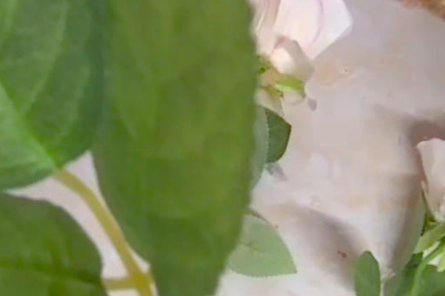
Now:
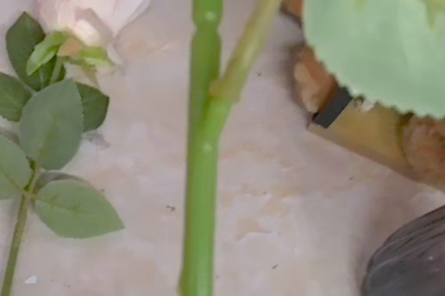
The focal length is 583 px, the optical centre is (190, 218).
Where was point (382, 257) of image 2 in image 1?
out of view
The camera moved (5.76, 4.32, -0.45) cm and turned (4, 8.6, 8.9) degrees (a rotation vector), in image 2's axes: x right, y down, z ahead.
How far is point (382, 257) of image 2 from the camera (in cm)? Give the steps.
Match in image 1: out of view, so can't triangulate
Depth by eye ≈ 37.6 cm
